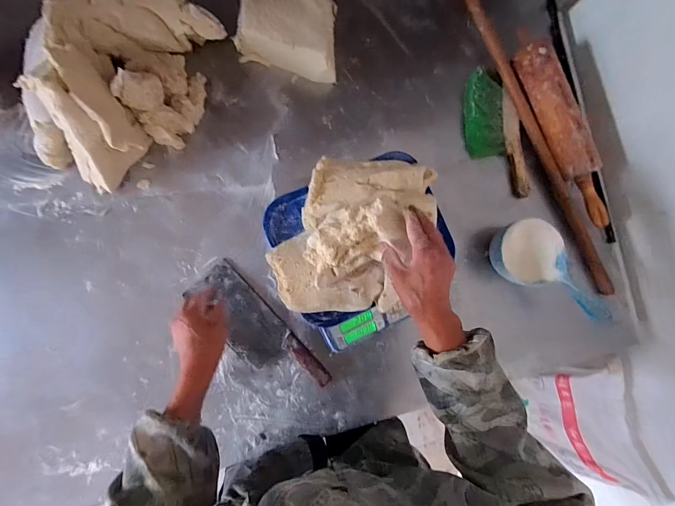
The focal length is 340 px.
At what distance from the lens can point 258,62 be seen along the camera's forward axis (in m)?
0.695

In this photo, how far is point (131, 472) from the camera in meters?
0.397

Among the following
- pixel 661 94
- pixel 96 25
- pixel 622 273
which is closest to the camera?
pixel 96 25

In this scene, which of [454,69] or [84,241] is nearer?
[84,241]

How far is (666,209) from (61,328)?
1149 mm

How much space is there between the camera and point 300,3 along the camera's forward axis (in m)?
0.639

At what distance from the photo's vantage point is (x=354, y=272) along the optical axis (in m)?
0.536

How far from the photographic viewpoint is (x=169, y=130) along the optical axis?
0.610 m

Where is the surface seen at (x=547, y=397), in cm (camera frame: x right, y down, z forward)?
(59.4, 40.8, 96.5)

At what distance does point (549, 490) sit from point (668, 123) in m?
0.676

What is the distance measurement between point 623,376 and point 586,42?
2.500 feet

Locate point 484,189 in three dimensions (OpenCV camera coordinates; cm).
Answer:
(31.2, -13.4, 72.8)

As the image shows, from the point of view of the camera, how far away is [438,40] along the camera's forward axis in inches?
28.77

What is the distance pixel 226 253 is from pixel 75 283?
26.6cm

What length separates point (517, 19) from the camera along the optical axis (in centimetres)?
74.3

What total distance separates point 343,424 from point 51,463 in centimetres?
51.8

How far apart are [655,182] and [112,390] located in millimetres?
1102

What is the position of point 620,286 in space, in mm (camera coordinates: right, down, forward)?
(601, 72, 726)

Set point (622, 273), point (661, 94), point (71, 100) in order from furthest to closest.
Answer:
point (622, 273) → point (661, 94) → point (71, 100)

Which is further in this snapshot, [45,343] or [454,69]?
[454,69]

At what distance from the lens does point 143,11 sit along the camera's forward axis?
0.587 meters

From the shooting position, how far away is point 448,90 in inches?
28.70

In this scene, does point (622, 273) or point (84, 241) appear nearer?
point (84, 241)
